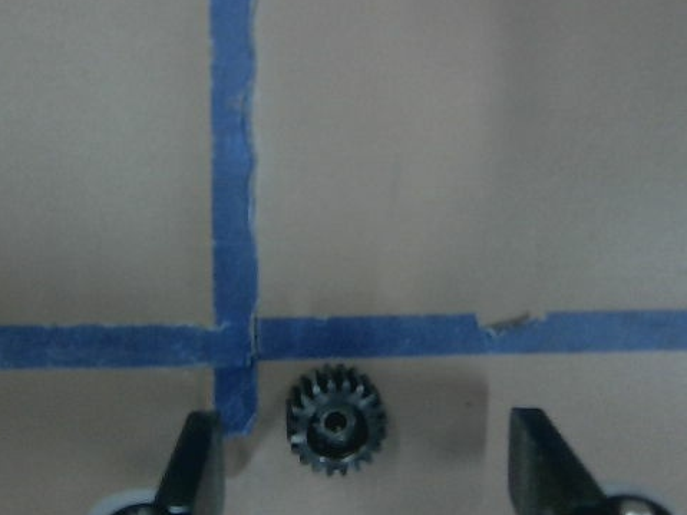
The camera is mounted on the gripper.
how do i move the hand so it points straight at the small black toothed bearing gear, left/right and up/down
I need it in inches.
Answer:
About 0.3 inches left and 0.3 inches up.
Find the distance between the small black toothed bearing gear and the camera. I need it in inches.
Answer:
Maybe 6.3 inches.
